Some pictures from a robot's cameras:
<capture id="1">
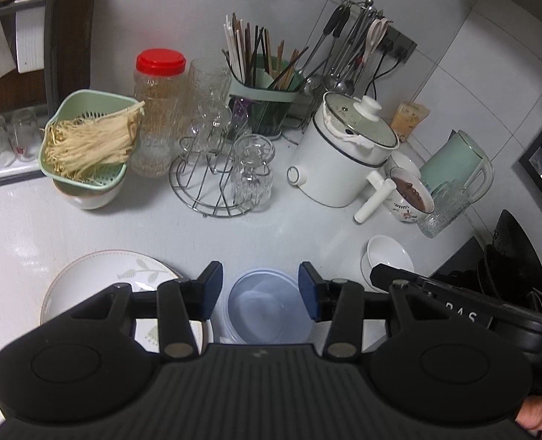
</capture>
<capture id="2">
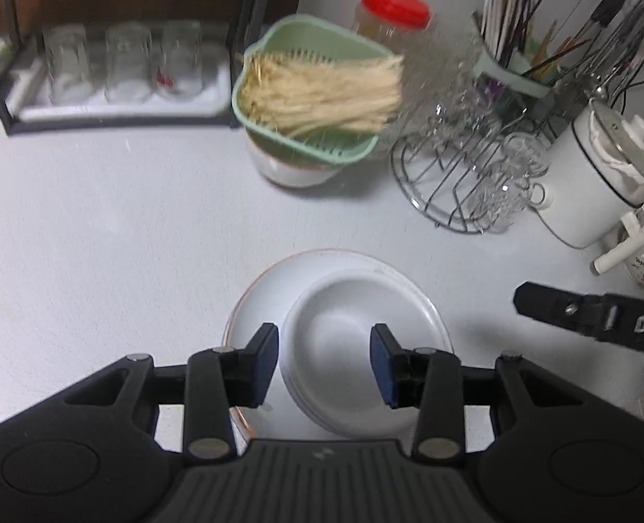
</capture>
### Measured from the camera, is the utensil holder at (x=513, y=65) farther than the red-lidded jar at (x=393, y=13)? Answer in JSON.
{"value": true}

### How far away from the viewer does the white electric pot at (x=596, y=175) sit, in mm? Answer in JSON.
{"value_mm": 428}

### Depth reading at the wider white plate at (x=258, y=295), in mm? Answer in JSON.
{"value_mm": 298}

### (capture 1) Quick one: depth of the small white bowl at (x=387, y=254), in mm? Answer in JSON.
{"value_mm": 522}

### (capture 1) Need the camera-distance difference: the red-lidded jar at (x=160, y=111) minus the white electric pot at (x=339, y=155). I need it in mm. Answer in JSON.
{"value_mm": -118}

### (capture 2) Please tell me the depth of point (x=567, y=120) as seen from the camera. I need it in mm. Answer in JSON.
{"value_mm": 642}

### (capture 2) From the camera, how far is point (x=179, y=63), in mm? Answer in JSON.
{"value_mm": 391}

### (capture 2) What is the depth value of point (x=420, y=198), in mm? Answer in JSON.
{"value_mm": 467}

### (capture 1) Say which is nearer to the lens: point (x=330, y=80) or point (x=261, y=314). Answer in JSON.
{"value": "point (x=261, y=314)"}

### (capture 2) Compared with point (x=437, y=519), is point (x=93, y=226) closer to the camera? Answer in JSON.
{"value": false}

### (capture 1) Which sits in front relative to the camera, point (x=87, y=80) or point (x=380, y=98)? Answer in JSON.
{"value": "point (x=87, y=80)"}

